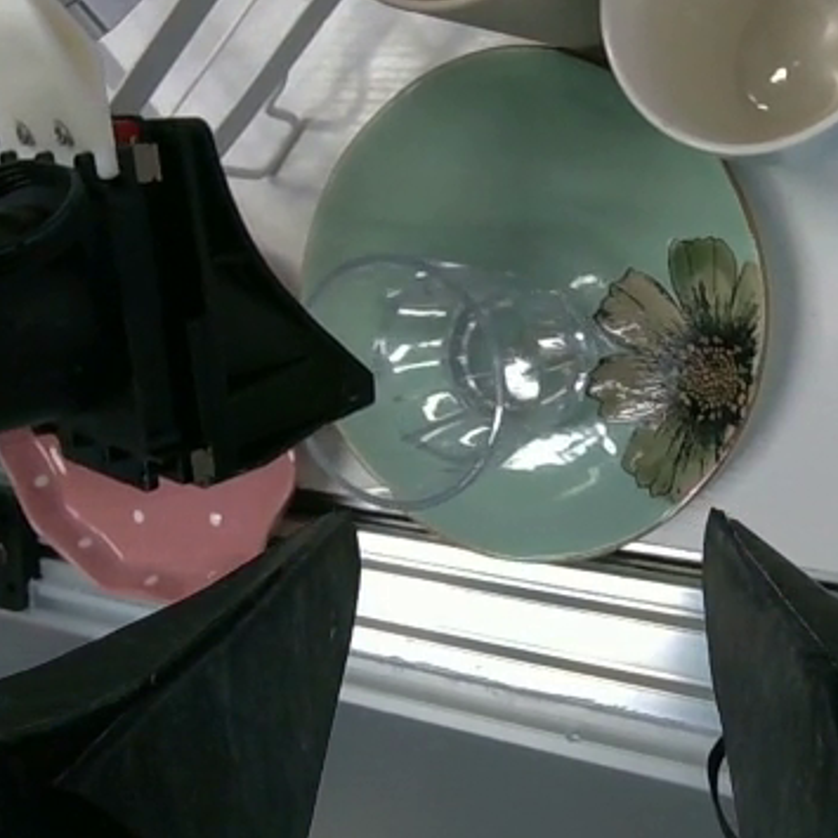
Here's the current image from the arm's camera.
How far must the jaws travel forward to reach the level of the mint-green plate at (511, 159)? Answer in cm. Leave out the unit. 23.1
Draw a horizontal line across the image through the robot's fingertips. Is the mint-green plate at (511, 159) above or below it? above
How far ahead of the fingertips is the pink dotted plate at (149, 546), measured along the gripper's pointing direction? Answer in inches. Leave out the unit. 6.7
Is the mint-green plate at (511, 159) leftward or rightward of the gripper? left
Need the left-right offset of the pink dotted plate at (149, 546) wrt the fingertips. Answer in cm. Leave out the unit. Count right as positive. -20.3
